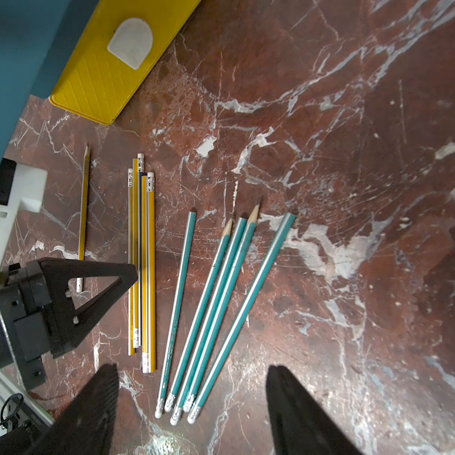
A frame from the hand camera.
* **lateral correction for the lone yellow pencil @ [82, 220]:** left
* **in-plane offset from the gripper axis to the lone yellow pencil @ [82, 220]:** left by 14.5 centimeters, down by 5.3 centimeters
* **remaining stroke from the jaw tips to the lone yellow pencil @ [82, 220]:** 24.2 centimeters
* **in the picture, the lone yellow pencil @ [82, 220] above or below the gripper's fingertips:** above
